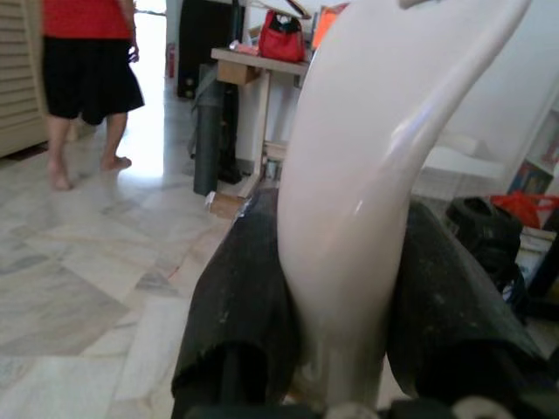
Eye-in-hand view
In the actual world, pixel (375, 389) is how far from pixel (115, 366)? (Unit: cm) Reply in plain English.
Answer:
Straight line: 103.5 cm.
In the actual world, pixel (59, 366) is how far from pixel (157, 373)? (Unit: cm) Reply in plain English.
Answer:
Straight line: 24.3 cm.
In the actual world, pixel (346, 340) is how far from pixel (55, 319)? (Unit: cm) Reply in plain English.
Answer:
Straight line: 119.0 cm.
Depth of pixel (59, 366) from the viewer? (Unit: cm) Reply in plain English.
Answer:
About 89.2 cm from the camera.
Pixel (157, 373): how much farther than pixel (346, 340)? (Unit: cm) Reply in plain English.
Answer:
Approximately 85.8 cm.
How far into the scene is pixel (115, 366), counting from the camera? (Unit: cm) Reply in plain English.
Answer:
About 91.6 cm from the camera.
